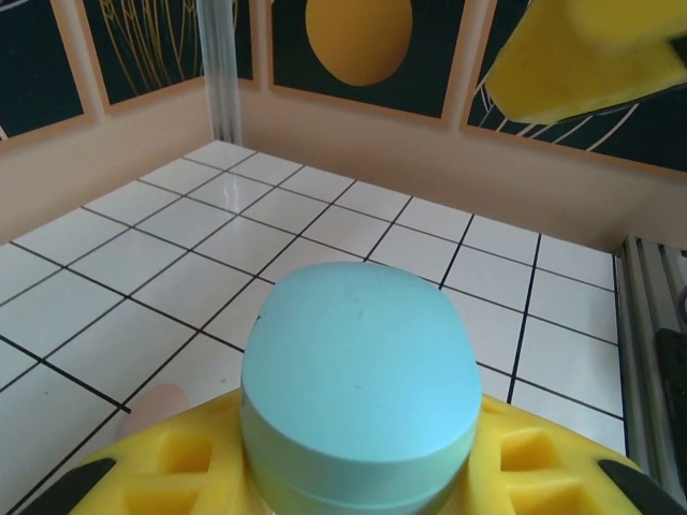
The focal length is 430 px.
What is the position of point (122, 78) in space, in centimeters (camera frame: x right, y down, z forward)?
(-31.9, -26.5, 61.5)

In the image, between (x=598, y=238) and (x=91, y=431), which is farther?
(x=598, y=238)

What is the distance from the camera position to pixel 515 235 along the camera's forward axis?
2.025 ft

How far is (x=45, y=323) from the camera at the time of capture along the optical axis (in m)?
0.42

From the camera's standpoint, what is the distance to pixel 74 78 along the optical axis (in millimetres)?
551

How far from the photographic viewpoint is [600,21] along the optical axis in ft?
0.28

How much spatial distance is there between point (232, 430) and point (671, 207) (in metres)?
0.73

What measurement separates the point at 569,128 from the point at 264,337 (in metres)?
0.66

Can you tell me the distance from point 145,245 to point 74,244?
8.6 centimetres

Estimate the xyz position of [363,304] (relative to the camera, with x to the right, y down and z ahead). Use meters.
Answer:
(0.004, 0.008, 0.078)

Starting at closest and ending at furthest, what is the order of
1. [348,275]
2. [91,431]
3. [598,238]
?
1. [348,275]
2. [91,431]
3. [598,238]

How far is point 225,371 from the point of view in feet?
1.29

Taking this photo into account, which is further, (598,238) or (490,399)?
(598,238)

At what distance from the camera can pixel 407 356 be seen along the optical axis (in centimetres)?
6.7

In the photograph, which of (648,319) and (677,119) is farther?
(677,119)

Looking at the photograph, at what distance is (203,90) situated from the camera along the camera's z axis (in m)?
0.77

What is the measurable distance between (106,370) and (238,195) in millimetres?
337

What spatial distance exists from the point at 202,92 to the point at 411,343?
2.675ft

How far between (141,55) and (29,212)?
280mm

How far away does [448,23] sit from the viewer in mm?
597

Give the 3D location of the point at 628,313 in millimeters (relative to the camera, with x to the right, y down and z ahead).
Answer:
(341, 64, 499)

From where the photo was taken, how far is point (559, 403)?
1.286 feet

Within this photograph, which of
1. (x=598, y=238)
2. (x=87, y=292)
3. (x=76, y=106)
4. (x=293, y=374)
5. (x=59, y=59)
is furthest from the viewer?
(x=598, y=238)
